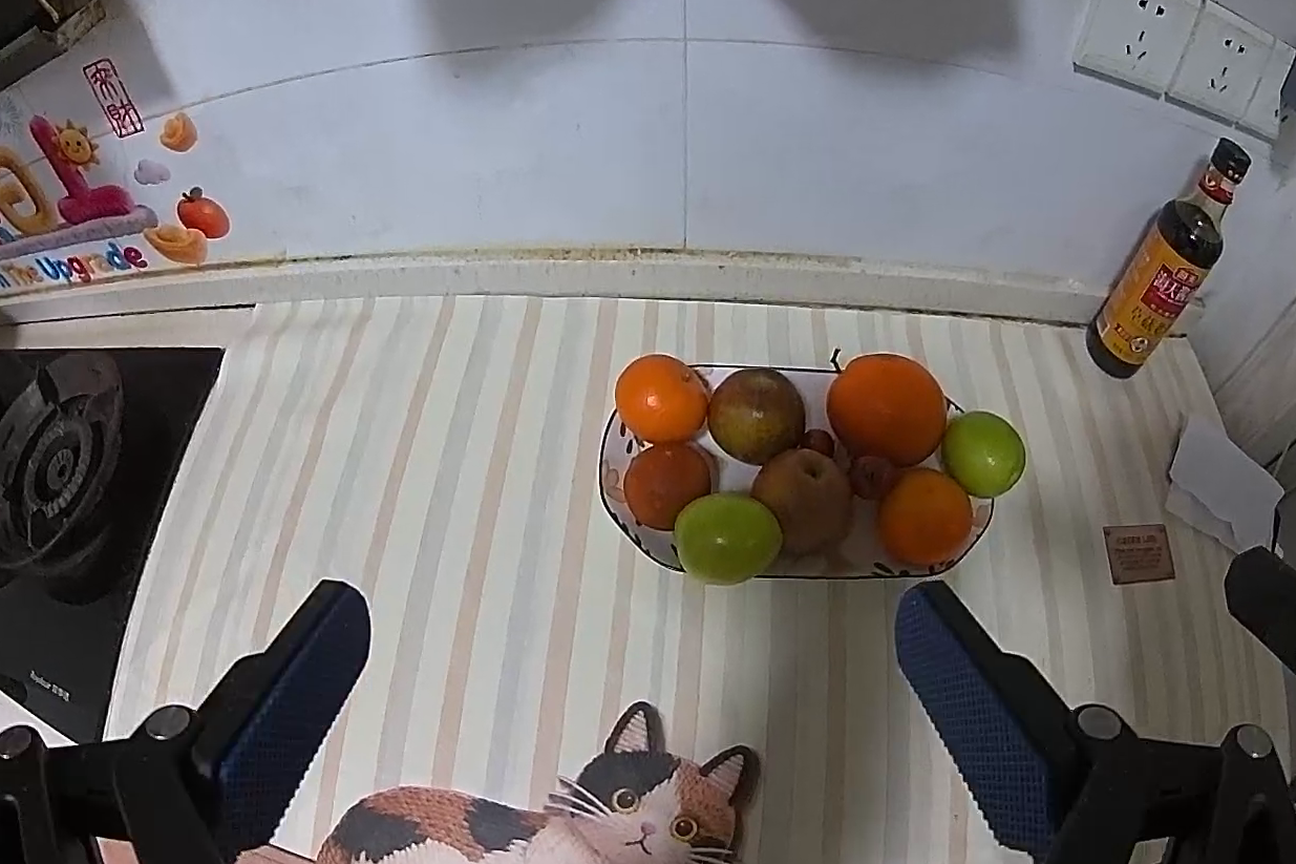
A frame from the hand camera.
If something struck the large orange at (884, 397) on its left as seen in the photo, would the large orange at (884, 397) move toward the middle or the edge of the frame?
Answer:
the edge
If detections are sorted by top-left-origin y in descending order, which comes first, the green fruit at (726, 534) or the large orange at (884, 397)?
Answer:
the green fruit
